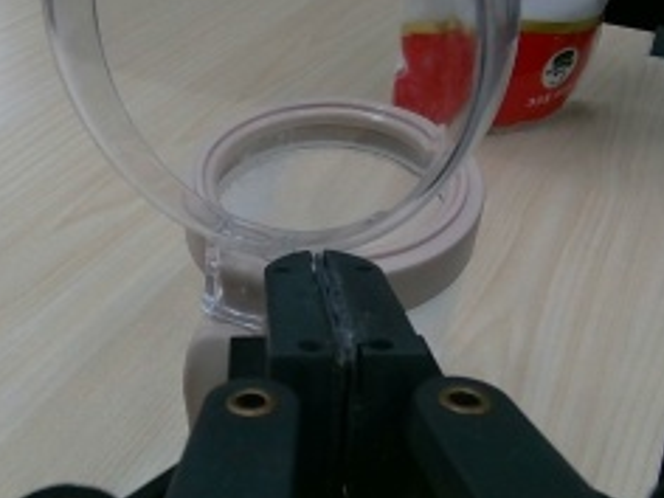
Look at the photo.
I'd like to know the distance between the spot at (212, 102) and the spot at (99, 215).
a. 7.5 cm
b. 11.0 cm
b
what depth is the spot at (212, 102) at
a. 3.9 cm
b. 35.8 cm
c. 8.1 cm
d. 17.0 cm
b
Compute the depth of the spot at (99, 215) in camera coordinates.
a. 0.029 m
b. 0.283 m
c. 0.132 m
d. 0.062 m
b
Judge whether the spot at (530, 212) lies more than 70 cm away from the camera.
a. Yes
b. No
b
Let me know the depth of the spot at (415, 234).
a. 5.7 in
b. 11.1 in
a
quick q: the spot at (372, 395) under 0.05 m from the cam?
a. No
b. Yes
a
